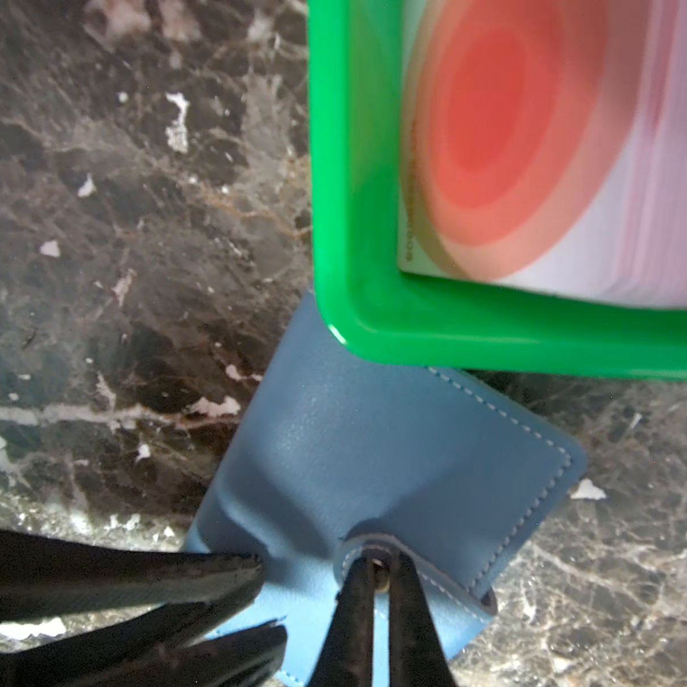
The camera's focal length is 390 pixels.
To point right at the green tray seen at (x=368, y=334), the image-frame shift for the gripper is up.
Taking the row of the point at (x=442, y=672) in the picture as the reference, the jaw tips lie above it.
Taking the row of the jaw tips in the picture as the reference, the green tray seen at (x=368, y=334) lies above it.
